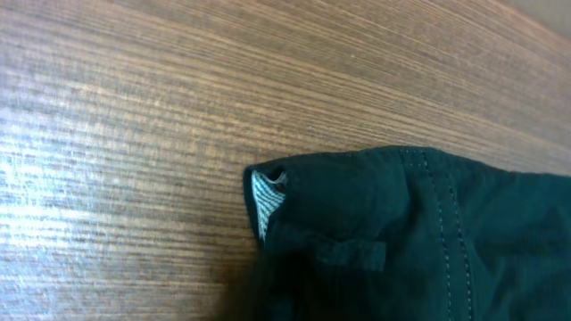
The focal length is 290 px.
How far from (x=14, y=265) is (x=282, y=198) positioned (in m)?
0.079

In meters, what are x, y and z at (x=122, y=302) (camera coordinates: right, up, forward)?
(-0.049, -0.043, 0.087)

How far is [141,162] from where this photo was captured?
9.7 cm

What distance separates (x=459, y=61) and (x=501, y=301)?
0.132 m

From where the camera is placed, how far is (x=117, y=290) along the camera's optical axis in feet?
0.285

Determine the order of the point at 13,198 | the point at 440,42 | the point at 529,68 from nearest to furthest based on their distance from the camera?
the point at 13,198 → the point at 440,42 → the point at 529,68

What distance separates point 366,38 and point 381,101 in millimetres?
34

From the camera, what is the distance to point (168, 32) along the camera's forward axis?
0.362 ft

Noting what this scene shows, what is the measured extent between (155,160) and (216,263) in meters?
0.041

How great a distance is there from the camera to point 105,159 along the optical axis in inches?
3.68

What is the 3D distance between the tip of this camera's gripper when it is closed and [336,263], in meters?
0.025

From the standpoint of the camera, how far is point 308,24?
5.35 inches

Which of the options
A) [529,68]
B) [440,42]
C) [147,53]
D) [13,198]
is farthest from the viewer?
[529,68]

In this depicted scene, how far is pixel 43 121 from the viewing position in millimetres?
89

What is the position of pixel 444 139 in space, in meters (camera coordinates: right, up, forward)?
(0.084, 0.011, 0.152)

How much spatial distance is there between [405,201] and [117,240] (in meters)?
0.112

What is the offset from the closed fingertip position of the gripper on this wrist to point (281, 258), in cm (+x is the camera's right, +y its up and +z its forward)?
(-0.1, 0.0, 0.5)

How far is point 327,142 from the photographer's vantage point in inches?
4.94

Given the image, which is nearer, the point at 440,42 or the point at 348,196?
the point at 348,196

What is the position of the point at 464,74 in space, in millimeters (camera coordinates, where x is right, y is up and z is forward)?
(106, 52, 171)

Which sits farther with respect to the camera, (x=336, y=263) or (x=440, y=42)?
(x=440, y=42)

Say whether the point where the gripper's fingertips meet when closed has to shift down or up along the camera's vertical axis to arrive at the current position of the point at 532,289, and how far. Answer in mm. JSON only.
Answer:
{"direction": "down", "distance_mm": 33}

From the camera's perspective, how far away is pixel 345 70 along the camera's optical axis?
138 mm

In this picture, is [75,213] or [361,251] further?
[361,251]

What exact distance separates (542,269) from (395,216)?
101mm

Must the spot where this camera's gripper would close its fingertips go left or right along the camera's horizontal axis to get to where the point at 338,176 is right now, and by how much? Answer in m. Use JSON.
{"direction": "right", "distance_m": 0.021}

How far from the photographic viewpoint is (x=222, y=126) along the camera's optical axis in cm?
11.0
